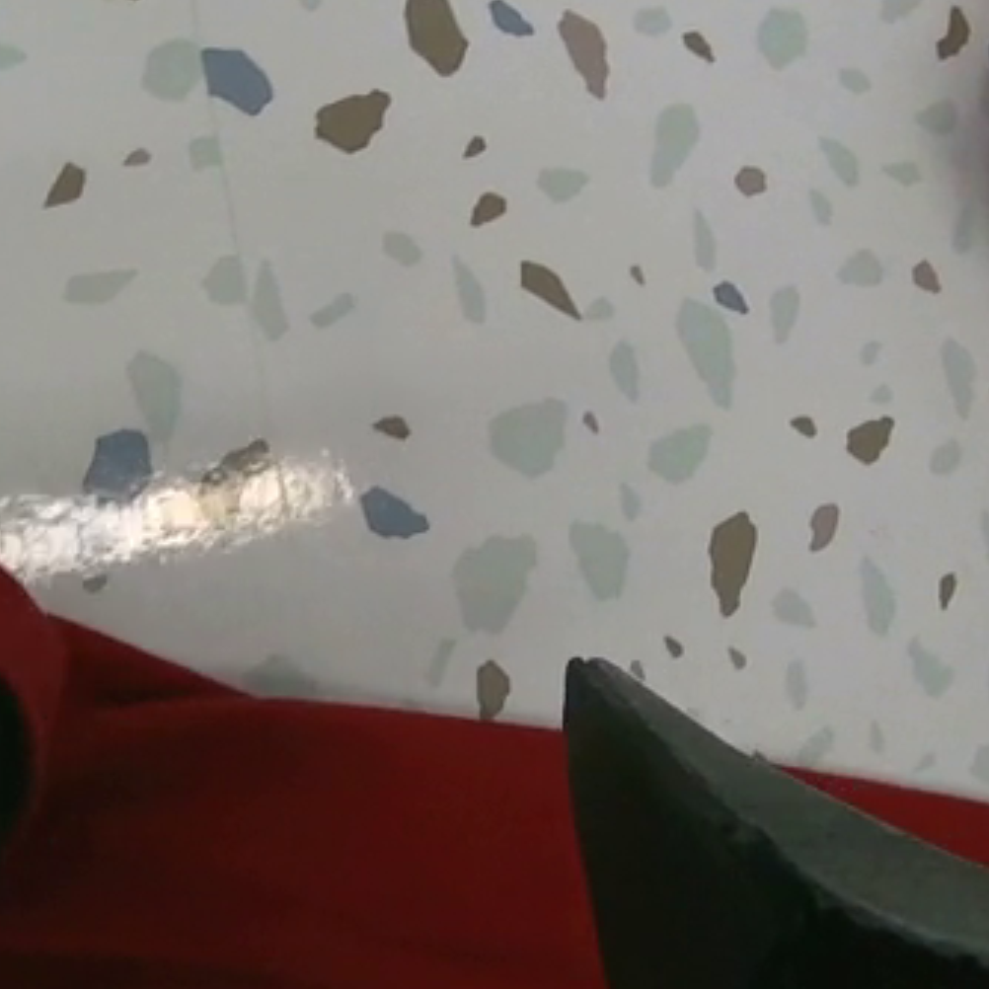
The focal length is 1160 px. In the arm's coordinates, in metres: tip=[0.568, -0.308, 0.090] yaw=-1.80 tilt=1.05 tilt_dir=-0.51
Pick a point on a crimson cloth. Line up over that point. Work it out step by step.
Crimson cloth: pixel (288, 957)
Where the gripper would land: (147, 675)
Offset right in the image ≈ 0.025 m
Offset up in the image ≈ -0.050 m
Image right, in the arm's axes = (cos(yaw), sin(yaw)) = (cos(-1.80), sin(-1.80)) = (-0.227, -0.974)
Image up, in the arm's axes = (-sin(yaw), cos(yaw)) = (0.974, -0.227)
Move = offset right × image right + offset up × image up = 0.025 × (-0.227, -0.974) + (-0.050) × (0.974, -0.227) = (-0.054, -0.013) m
New position = tip + move = (0.568, -0.308) + (-0.054, -0.013) = (0.514, -0.321) m
Length of the move = √((-0.054)² + (-0.013)²) = 0.056 m
Lined up already (within 0.02 m)? 0.056 ≥ 0.02, so no
